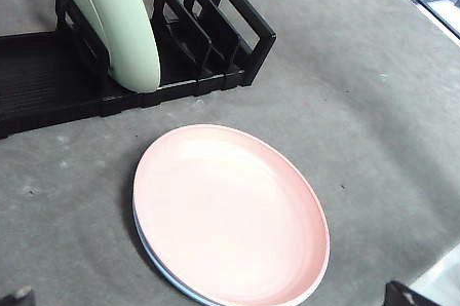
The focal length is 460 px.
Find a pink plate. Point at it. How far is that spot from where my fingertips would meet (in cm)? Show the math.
Where the fingertips would meet: pixel (214, 298), depth ~ 12.3 cm
Pink plate: pixel (229, 212), depth ~ 46.8 cm
Forward = object depth - fingertip depth = 46.8 - 12.3 = 34.5 cm
Right of the fingertips ~ 1.8 cm
Down from the fingertips ~ -0.4 cm
Distance = sqrt(forward**2 + right**2 + down**2) = sqrt(34.5**2 + 1.8**2 + (-0.4)**2) = 34.5 cm
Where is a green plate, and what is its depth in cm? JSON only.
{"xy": [106, 11], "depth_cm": 37.8}
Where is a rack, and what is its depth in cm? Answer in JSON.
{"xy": [8, 83], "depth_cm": 46.6}
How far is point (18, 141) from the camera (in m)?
0.439
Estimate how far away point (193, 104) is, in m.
0.555
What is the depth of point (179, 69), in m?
0.570
